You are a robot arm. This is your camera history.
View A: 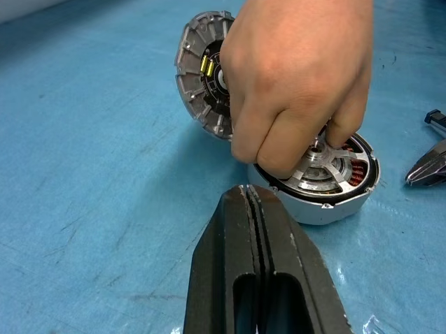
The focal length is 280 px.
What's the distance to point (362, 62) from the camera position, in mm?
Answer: It's 135 mm away.
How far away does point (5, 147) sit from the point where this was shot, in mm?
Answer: 261 mm or so.
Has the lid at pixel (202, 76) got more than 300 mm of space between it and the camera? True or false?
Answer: false
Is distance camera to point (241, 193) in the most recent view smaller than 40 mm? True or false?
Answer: false
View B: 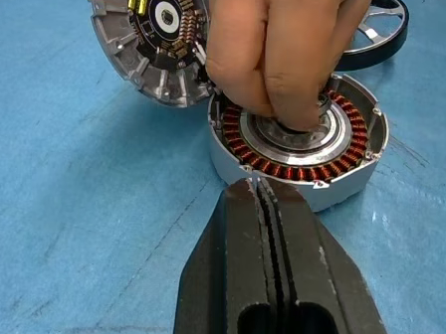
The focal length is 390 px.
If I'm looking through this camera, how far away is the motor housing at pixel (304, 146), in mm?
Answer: Somewhere near 210 mm.
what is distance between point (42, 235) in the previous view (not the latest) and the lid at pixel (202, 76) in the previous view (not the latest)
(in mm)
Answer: Roughly 167 mm.
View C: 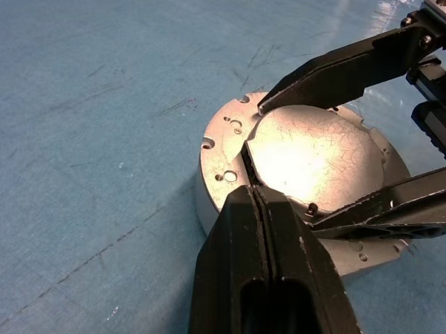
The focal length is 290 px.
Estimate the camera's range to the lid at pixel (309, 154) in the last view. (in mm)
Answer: Depth: 122 mm.
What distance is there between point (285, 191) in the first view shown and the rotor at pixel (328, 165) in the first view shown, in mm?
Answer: They're about 35 mm apart.
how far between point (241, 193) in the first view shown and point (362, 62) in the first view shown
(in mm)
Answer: My estimate is 100 mm.
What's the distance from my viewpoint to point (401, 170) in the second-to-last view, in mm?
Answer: 244 mm, roughly.
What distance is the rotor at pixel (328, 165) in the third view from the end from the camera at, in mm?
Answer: Close to 188 mm.
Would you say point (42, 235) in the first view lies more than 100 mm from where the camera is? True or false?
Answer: true
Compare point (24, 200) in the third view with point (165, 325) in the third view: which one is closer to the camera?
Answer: Going with point (165, 325) in the third view.
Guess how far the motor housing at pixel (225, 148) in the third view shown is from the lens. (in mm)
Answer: About 120 mm.
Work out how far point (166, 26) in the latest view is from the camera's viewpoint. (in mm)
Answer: Maybe 279 mm.
